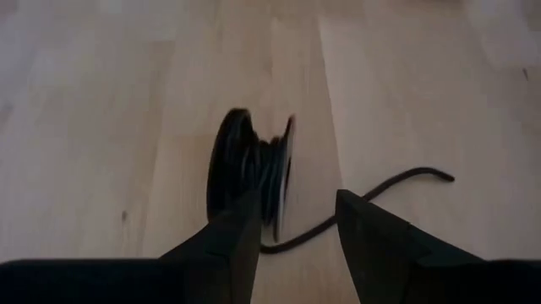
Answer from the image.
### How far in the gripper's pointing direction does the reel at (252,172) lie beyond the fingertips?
3.0 centimetres

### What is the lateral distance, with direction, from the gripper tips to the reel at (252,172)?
2.0 centimetres to the left

